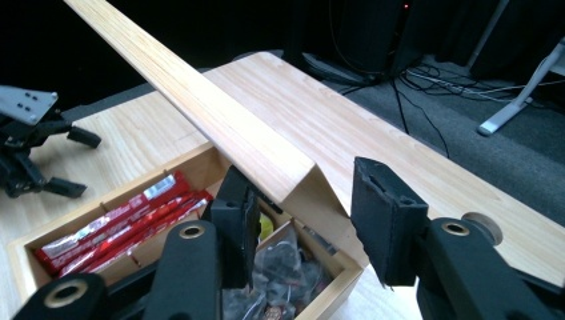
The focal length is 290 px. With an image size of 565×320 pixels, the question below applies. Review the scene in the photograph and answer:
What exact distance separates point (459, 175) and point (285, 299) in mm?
335

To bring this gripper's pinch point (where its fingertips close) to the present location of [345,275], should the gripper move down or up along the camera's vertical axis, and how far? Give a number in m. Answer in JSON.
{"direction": "down", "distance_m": 0.094}

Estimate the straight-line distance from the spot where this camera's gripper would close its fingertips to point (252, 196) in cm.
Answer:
3.5

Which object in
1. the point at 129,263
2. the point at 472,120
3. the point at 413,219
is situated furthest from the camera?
the point at 472,120

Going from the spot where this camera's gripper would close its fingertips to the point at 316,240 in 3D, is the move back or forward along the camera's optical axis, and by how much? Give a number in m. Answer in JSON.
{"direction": "forward", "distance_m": 0.162}

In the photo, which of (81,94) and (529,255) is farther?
(81,94)

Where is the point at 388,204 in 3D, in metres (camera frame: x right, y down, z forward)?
(0.027, 0.011, 0.074)

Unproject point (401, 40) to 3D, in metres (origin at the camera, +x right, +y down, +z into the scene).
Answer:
(0.644, -0.642, 1.550)

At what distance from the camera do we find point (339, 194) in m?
0.40

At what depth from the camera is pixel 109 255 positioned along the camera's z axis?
0.29 m

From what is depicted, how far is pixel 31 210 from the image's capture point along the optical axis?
1.212ft

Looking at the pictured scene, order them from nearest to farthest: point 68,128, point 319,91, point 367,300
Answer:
point 367,300
point 68,128
point 319,91

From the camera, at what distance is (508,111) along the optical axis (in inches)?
61.97

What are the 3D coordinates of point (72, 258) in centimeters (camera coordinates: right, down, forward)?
(-20.3, 9.5, 27.8)

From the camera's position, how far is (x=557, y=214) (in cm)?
116.5

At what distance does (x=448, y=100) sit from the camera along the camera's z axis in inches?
66.24

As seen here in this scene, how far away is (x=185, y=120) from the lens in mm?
499

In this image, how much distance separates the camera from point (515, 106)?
1.60 meters

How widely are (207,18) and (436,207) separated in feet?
4.33

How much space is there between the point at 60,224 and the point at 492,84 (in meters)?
2.23

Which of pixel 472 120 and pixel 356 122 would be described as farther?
pixel 472 120

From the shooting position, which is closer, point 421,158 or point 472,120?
point 421,158

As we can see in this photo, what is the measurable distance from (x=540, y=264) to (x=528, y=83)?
168.2cm

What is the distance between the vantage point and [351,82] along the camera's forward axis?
1.75m

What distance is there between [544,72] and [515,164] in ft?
1.75

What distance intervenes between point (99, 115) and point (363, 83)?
153.2cm

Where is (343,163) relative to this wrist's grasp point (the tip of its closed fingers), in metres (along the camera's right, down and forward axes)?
(0.084, -0.001, 0.330)
